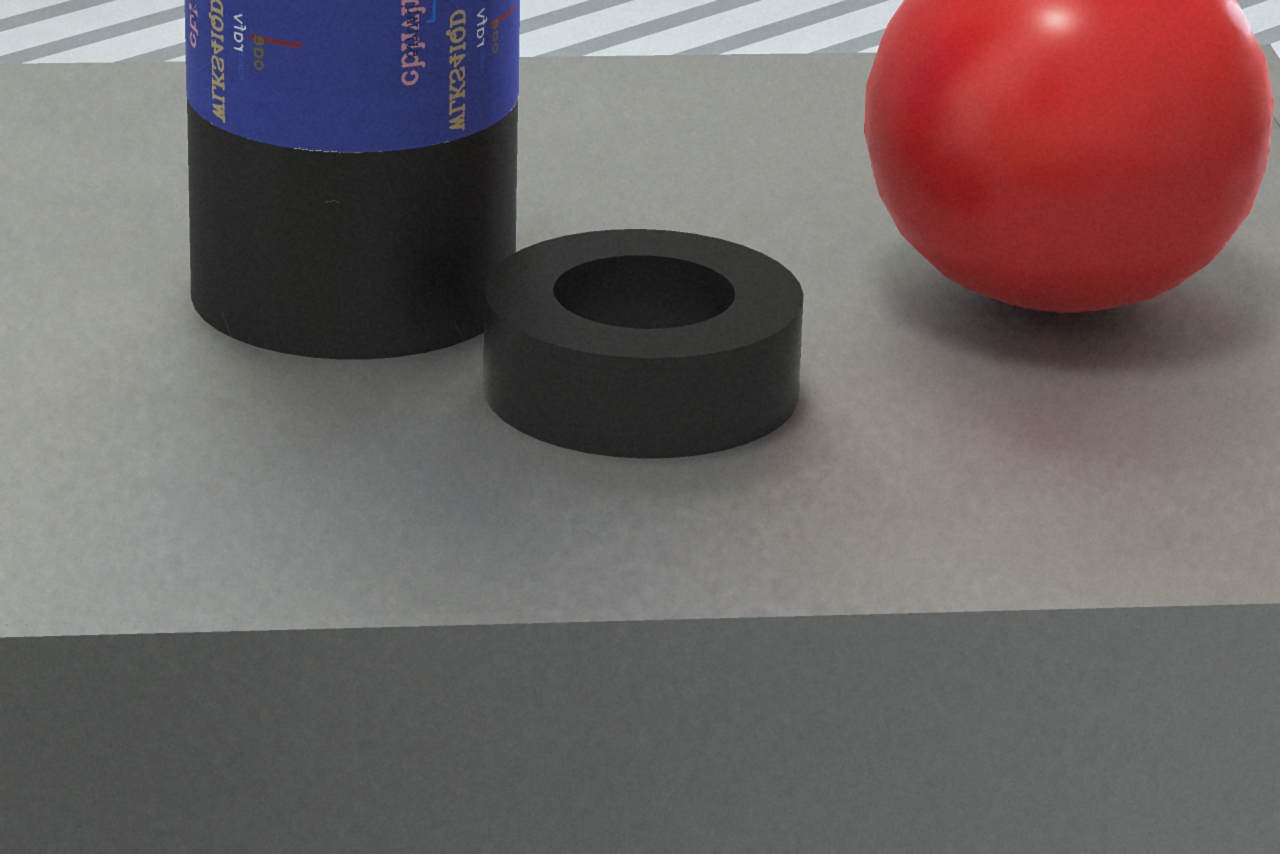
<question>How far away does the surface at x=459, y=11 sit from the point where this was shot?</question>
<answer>77.2 centimeters</answer>
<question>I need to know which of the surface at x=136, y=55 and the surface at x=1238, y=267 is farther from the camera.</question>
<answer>The surface at x=136, y=55</answer>
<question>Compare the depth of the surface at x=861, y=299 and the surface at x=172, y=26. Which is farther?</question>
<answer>The surface at x=172, y=26</answer>
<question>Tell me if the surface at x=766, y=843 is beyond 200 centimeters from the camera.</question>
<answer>Nope</answer>
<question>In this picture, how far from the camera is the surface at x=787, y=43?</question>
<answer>246.1 centimeters</answer>
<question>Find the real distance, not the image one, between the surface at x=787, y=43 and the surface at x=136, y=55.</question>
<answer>36.0 centimeters</answer>
